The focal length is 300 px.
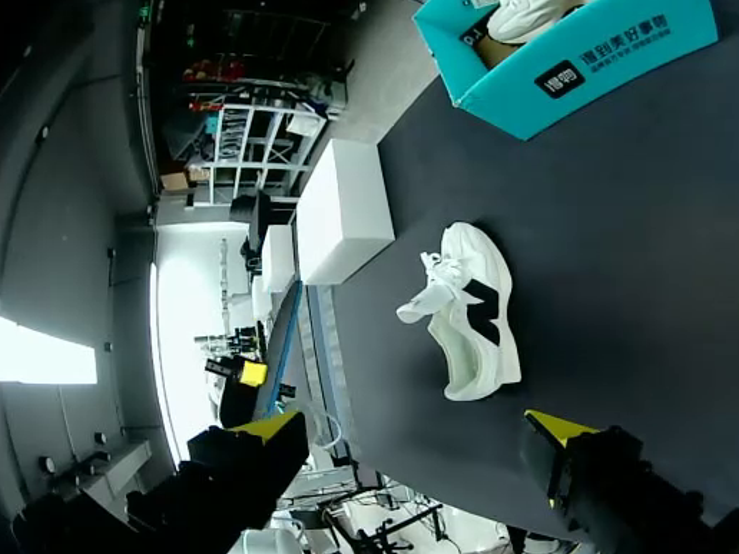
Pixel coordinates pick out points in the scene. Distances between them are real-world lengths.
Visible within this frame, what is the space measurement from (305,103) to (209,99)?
3.734ft

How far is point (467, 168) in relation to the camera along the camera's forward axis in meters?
0.516

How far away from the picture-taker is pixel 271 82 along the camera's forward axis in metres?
2.841

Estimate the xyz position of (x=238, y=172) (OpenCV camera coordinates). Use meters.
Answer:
(-1.953, -1.545, 3.945)

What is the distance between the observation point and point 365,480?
70.98 inches

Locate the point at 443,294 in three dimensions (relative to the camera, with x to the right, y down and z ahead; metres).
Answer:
(0.106, 0.024, 0.423)

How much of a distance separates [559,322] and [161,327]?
5133 millimetres

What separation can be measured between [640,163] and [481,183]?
281 mm

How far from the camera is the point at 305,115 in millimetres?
3174

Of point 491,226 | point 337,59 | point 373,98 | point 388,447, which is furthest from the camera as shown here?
point 337,59

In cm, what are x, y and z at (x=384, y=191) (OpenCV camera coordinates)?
(3.5, -22.5, 76.7)

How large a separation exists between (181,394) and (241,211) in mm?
2984

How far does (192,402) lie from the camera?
382.9cm

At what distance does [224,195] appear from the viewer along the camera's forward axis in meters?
4.595

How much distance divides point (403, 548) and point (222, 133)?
16.366ft

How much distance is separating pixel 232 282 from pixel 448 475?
455.6 centimetres

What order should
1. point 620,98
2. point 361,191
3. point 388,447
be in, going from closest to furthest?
point 620,98 → point 361,191 → point 388,447

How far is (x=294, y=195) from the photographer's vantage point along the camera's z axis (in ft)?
15.490

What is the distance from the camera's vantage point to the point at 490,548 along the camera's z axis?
89.8 centimetres

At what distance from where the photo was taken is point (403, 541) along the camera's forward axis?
2.183 meters

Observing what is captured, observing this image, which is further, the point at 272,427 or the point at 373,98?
the point at 373,98

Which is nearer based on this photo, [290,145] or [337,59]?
[337,59]
